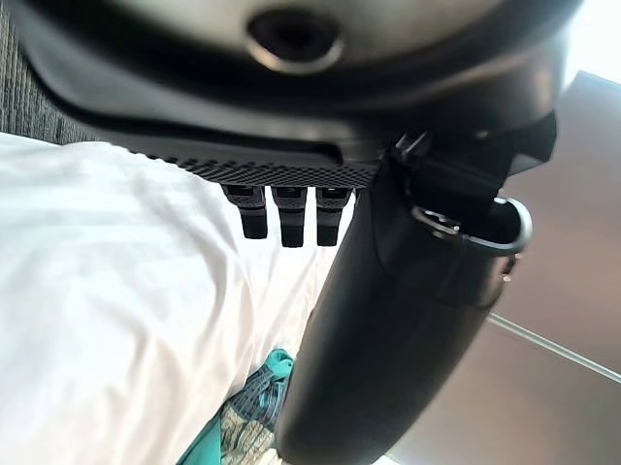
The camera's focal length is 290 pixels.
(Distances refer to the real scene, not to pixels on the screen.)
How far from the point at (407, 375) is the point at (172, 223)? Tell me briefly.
Best guess: 28.1 cm.
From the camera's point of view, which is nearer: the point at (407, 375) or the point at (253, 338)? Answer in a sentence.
I'd say the point at (407, 375).
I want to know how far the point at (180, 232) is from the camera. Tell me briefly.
Depth: 28.3 cm.
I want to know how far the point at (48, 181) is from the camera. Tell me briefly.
Maybe 23.6 cm.
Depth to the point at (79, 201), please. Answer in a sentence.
I'd estimate 23.8 cm.
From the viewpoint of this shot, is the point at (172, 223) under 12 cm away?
No.
